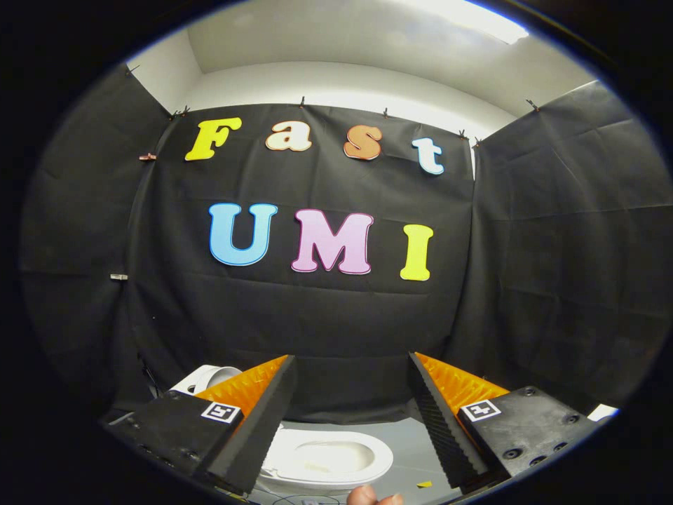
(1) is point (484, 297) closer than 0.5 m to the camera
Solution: nope
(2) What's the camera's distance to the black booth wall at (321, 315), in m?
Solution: about 0.972 m
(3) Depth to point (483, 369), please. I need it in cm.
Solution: about 80.0 cm
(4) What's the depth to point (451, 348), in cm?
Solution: about 101.7 cm
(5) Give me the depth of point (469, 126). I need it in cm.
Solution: about 132.5 cm
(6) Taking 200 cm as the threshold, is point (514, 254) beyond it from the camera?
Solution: nope
